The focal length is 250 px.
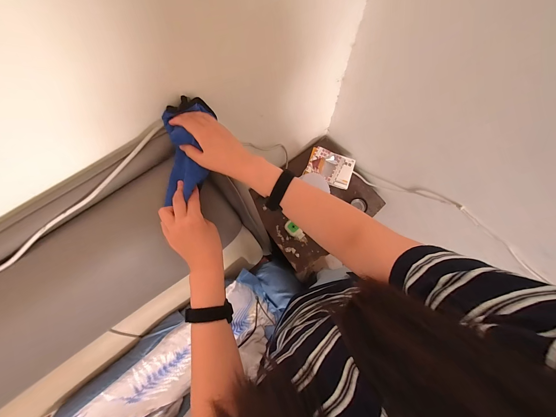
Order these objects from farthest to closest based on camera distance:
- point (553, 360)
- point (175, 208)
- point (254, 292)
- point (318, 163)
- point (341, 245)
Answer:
point (318, 163), point (254, 292), point (175, 208), point (341, 245), point (553, 360)

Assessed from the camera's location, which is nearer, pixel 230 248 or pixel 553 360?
pixel 553 360

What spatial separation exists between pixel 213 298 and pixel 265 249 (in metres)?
0.59

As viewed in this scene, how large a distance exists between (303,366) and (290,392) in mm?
29

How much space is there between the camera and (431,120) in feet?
2.19

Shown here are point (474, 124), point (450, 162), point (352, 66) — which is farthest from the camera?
point (352, 66)

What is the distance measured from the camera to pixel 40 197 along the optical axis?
1.477ft

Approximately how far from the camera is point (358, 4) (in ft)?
1.98

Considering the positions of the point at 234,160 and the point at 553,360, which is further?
the point at 234,160

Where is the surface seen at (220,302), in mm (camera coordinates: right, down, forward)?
(-97, 158, 412)

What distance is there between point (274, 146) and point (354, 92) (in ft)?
1.10

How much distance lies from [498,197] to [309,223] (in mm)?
595

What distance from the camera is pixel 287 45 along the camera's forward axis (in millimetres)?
644

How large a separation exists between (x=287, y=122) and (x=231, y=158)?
49.9 centimetres

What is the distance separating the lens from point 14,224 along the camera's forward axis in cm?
44.7

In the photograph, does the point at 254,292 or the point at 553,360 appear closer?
the point at 553,360

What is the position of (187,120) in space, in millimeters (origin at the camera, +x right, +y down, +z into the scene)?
(-164, -160, 445)

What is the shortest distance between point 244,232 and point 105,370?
609 mm

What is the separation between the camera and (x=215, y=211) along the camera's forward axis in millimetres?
561

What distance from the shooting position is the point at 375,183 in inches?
42.57

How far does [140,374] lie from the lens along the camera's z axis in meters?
0.73

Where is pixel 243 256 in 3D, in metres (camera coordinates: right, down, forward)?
(-0.113, 0.159, 0.805)

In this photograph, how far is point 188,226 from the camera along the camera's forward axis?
41.0 cm
